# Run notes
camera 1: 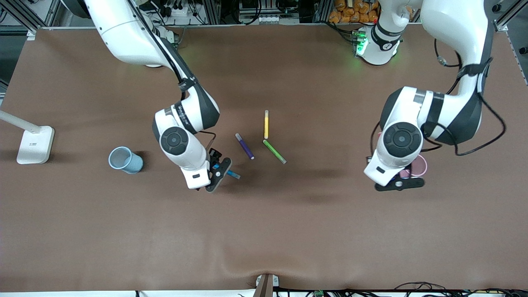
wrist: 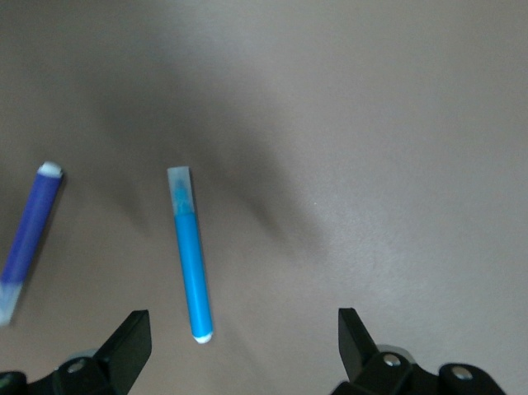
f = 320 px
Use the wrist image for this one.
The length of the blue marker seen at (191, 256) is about 131 millimetres.
